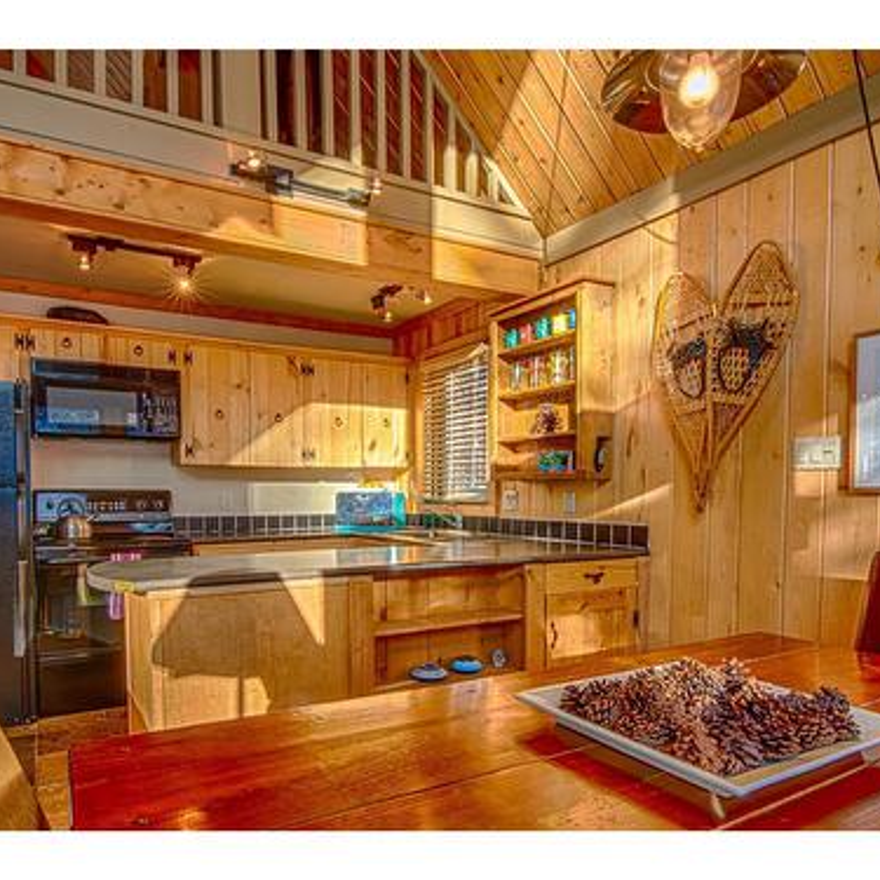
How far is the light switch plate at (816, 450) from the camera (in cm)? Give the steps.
Opposite edges: (792, 452), (841, 452)
Physical span ≈ 17.1 cm
Apparent span = 841 - 792 = 49 px
Focal length ≈ 630 px
Distance from the camera = focal length * physical span / apparent span = 630 * 17.1 / 49 = 219.9 cm
